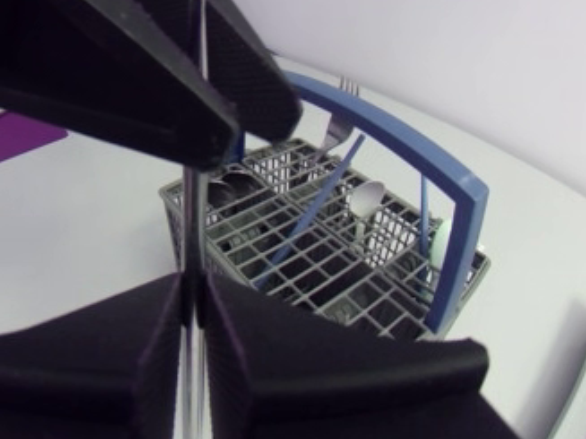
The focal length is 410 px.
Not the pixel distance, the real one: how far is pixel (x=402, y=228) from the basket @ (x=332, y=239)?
Measured point to point, pixel (x=402, y=228) and the basket @ (x=332, y=239) are 60 millimeters apart.
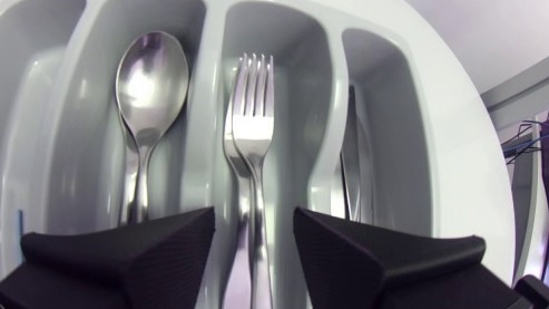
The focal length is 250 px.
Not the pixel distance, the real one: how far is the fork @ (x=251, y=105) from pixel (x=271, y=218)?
Measured point to point, the fork @ (x=251, y=105) and pixel (x=271, y=218) are 65 millimeters apart.
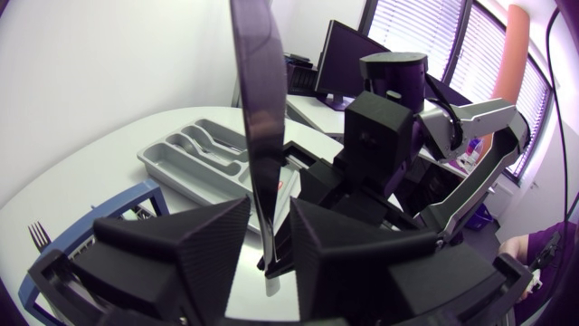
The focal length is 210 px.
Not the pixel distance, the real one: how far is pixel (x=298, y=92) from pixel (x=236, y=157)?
Measured point to point, pixel (x=298, y=92) and pixel (x=236, y=157) are 908 millimeters apart.
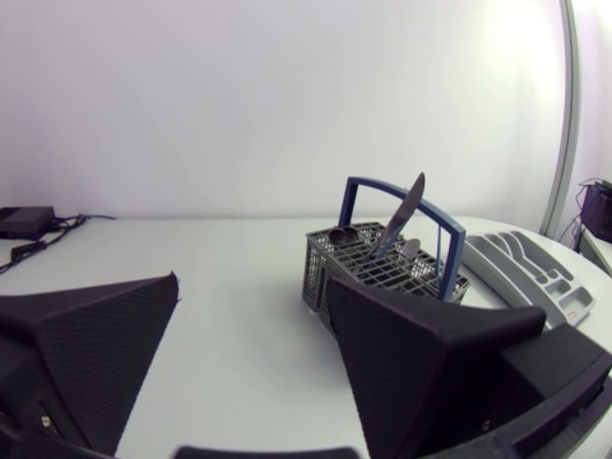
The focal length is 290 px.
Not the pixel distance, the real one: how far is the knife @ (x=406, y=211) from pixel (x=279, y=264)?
Measured point to point, the knife @ (x=406, y=211) and pixel (x=279, y=264) are 319 millimeters apart.
